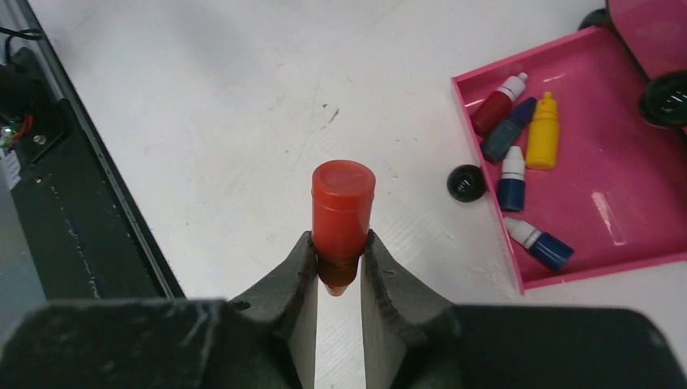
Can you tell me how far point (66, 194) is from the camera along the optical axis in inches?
17.03

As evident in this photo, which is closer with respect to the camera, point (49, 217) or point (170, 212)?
point (170, 212)

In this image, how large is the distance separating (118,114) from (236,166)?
0.20 m

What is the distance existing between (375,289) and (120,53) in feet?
1.75

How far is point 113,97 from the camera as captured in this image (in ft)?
1.47

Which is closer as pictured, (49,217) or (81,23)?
(49,217)

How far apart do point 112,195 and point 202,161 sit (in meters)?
0.13

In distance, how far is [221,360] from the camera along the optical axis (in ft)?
0.10

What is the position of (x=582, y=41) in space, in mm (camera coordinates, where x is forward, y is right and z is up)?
(259, 178, 117)

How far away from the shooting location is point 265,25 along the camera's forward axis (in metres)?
0.40

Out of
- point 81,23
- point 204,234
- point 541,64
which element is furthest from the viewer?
point 81,23

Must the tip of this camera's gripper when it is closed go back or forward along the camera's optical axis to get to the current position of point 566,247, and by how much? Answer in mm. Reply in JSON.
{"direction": "forward", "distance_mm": 92}

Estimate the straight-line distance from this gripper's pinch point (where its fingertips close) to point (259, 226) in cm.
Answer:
21.3

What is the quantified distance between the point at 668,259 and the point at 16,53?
803mm

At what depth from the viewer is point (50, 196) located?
43.9cm

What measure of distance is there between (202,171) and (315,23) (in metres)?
0.20

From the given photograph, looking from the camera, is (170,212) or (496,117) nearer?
(496,117)

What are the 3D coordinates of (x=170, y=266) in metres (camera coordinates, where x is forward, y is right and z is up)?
(0.366, -0.182, -0.072)

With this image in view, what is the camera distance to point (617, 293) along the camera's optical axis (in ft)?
0.82

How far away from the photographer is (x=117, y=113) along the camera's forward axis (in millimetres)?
441

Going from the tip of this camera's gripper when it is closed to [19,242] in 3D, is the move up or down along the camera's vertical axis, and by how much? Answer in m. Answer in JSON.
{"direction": "down", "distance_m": 0.039}

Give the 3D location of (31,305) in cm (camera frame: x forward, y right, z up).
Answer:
(41.0, -37.0, -12.7)

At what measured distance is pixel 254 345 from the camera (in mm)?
31

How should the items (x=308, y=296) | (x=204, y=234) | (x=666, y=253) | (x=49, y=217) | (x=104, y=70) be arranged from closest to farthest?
1. (x=308, y=296)
2. (x=666, y=253)
3. (x=204, y=234)
4. (x=49, y=217)
5. (x=104, y=70)

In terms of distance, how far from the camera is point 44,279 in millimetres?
411

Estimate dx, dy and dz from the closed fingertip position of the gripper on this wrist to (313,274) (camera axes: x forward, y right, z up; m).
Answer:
(-0.054, -0.007, -0.003)

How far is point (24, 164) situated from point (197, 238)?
0.31 metres
